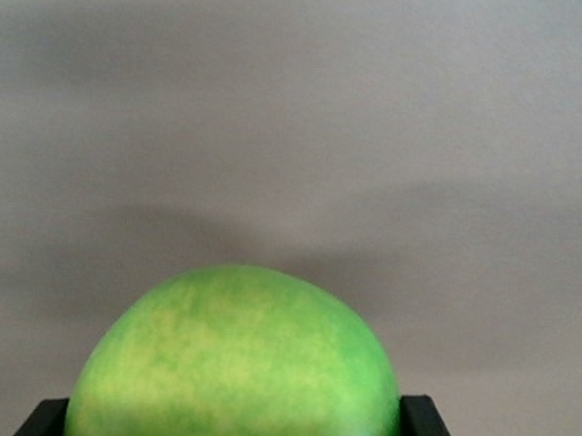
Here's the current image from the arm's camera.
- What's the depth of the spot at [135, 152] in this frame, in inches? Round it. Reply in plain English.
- The depth of the spot at [135, 152] is 8 in.
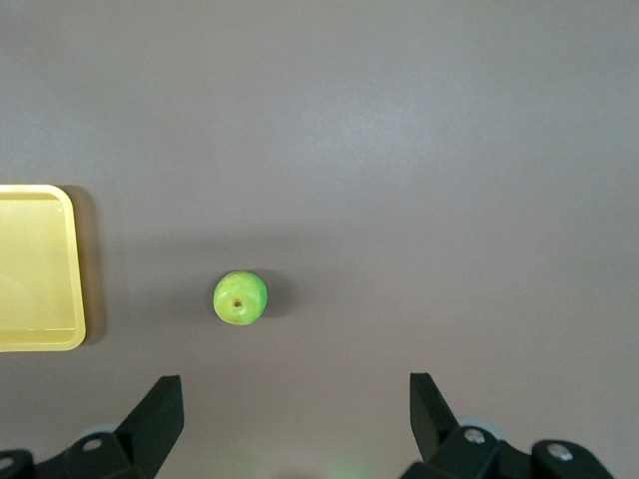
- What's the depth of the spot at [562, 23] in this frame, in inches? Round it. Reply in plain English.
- The depth of the spot at [562, 23] is 23 in.
